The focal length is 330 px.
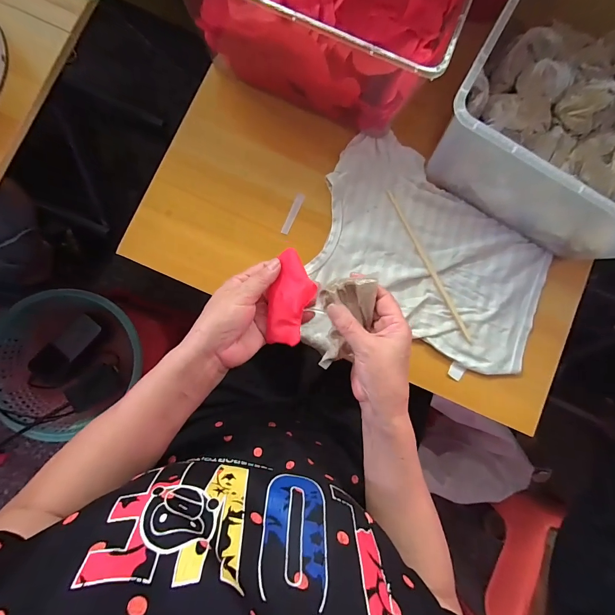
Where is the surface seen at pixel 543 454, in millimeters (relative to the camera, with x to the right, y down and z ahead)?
(659, 409, 923)

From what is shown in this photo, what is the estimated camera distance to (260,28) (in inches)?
14.54

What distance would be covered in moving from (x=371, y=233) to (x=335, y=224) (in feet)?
0.168

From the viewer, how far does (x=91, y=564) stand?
19.0 centimetres

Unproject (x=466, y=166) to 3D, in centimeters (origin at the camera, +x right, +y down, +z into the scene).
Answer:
(19.5, -17.4, 40.6)

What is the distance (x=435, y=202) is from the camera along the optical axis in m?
0.452

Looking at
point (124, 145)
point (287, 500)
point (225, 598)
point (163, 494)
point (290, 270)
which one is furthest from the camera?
point (124, 145)

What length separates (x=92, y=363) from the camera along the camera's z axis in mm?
594

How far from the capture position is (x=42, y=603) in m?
0.168

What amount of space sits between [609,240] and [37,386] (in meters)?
0.886

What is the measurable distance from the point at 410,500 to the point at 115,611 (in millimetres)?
261

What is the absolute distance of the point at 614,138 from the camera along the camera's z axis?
42.4 centimetres

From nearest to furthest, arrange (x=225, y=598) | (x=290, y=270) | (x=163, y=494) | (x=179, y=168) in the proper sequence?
(x=225, y=598)
(x=163, y=494)
(x=290, y=270)
(x=179, y=168)

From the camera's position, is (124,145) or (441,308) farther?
(124,145)

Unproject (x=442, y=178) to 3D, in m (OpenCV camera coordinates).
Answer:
(0.180, -0.172, 0.441)

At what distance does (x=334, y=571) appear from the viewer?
0.721ft

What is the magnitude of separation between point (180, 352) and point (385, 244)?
28.5cm

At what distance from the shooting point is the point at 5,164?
0.386m

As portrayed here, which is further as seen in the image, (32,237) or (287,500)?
(32,237)

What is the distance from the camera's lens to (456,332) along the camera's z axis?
440 millimetres

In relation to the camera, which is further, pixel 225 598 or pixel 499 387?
pixel 499 387

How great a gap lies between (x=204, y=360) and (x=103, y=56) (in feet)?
2.361
